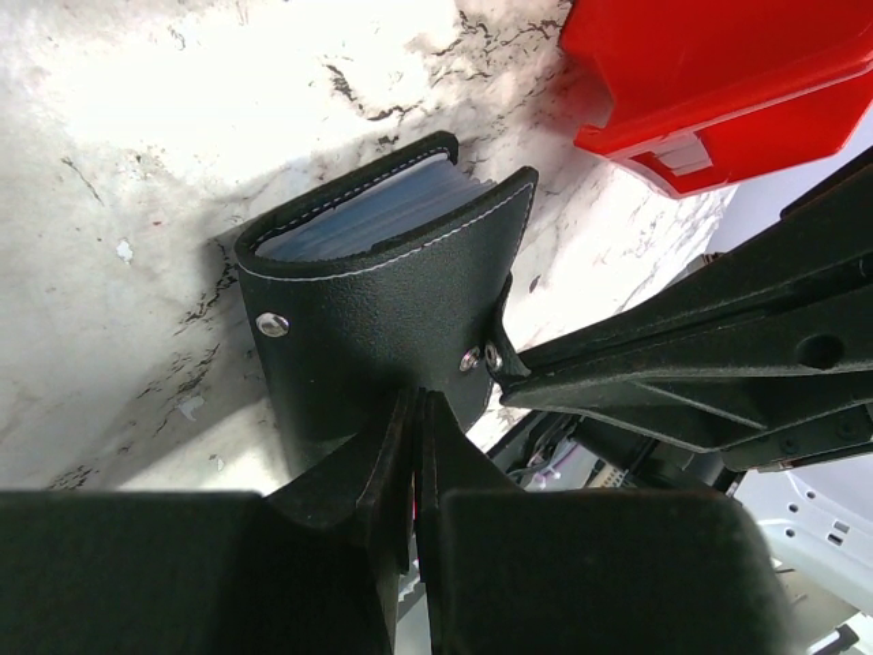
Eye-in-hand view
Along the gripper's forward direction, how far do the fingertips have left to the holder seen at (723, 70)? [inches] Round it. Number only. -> 2
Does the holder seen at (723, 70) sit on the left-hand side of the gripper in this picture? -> nope
